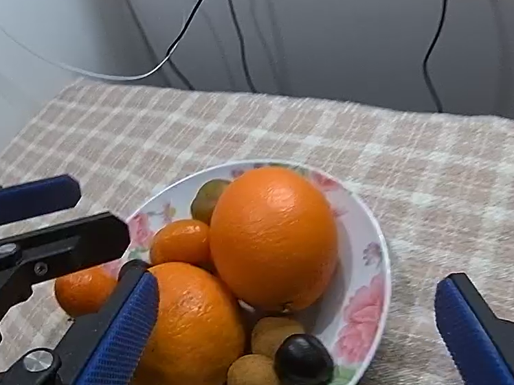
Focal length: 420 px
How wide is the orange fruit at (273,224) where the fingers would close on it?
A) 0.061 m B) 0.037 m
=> A
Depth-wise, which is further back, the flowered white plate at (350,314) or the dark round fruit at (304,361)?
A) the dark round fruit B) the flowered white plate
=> B
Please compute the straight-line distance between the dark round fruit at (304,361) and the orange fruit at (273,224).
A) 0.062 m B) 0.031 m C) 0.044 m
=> A
